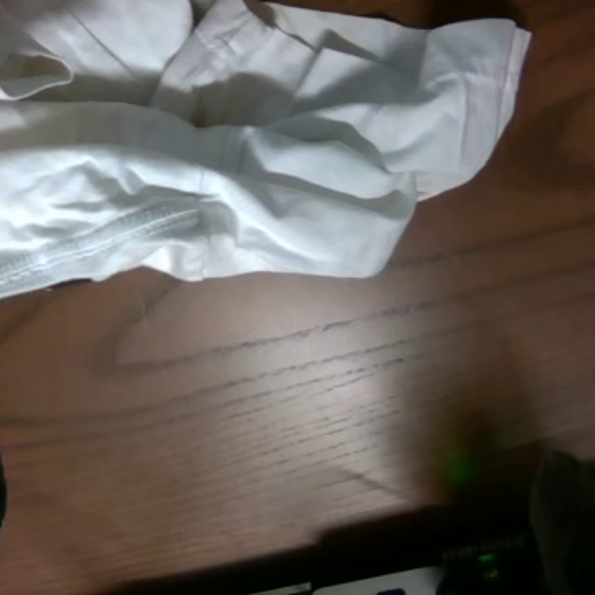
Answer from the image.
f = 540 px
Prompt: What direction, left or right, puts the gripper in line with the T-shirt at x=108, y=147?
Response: Going by the photo, left.

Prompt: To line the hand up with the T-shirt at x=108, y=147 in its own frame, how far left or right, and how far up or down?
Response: It's 0.057 m to the left and 0.040 m up in the gripper's frame.

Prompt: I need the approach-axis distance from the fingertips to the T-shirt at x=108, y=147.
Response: That'd be 0.120 m.

